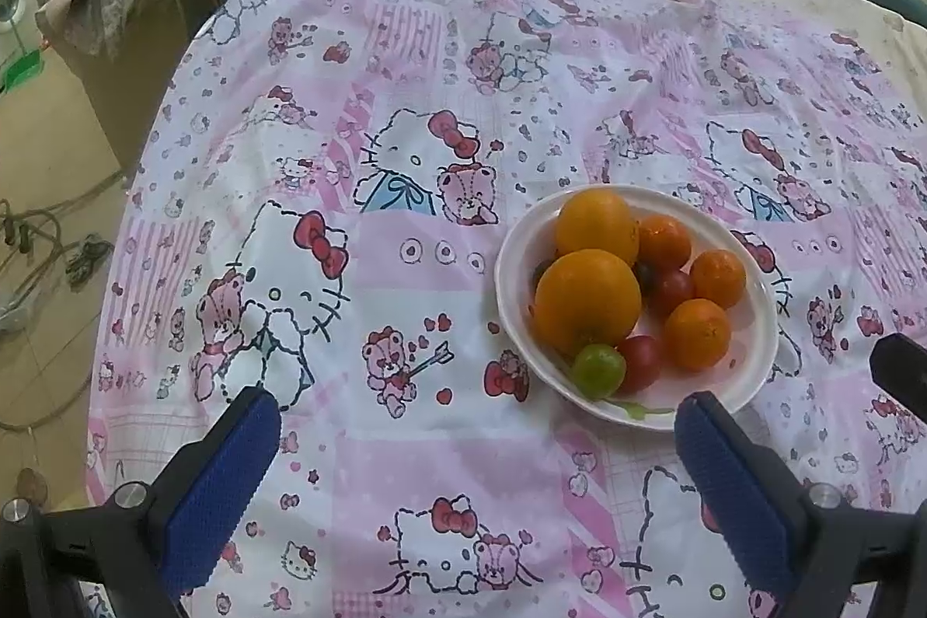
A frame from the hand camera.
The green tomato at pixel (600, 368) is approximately 1.1in in width.
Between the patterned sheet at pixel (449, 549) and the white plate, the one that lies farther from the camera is the white plate.
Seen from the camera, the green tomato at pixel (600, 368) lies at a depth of 9.6in.
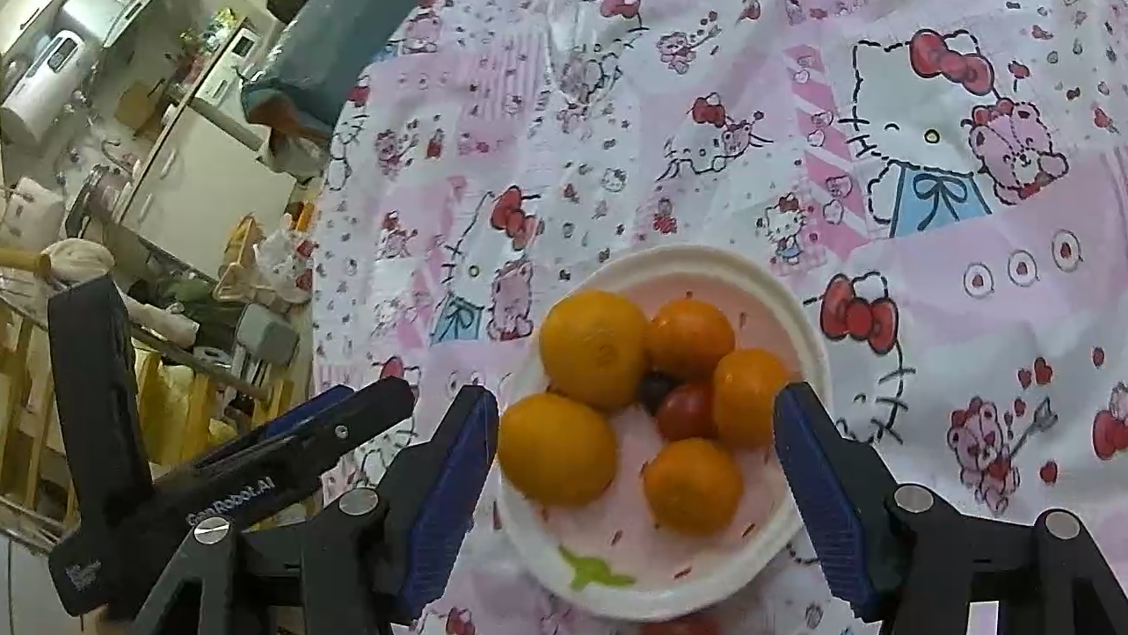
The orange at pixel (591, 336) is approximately 2.3in in width.
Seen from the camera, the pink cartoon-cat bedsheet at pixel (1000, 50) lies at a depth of 9.3in.
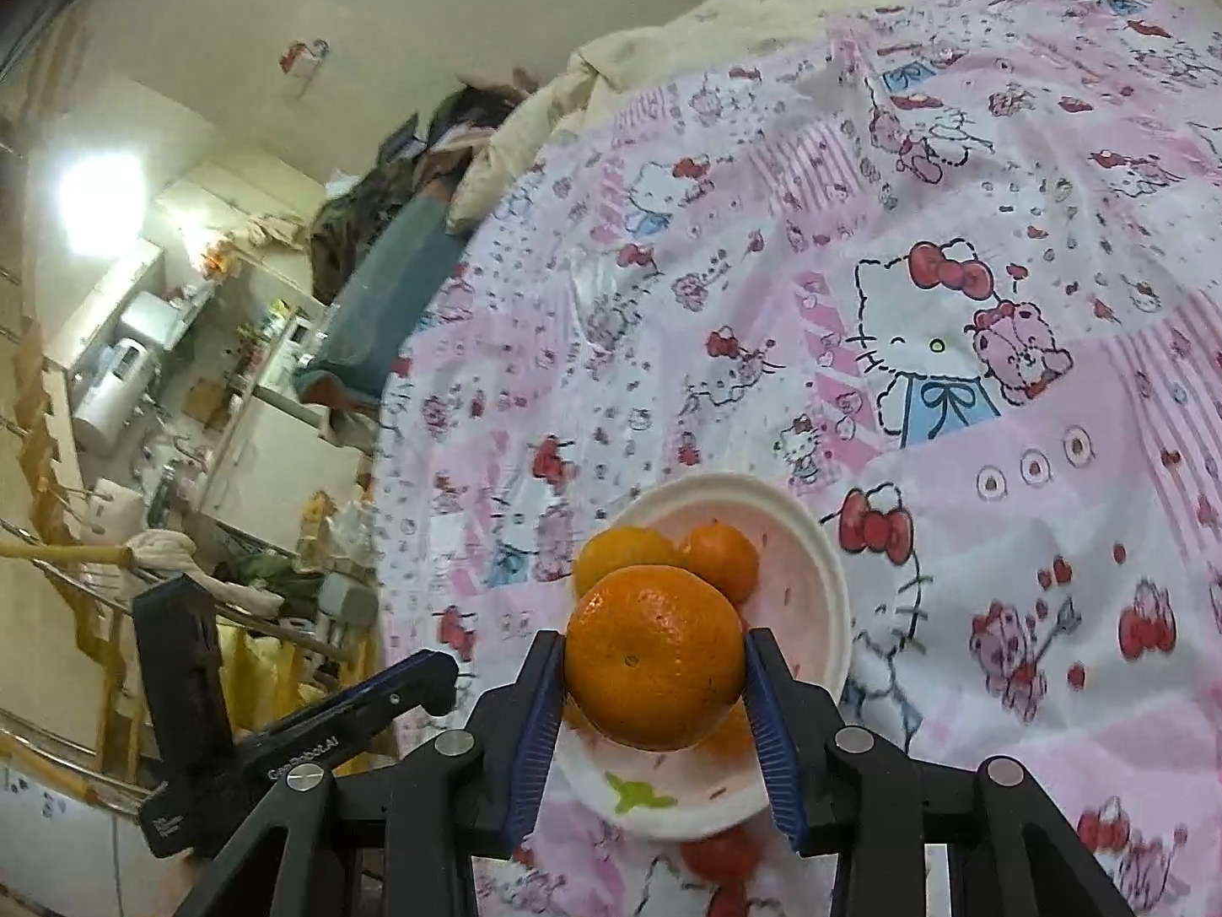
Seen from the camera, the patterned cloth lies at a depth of 8.5in.
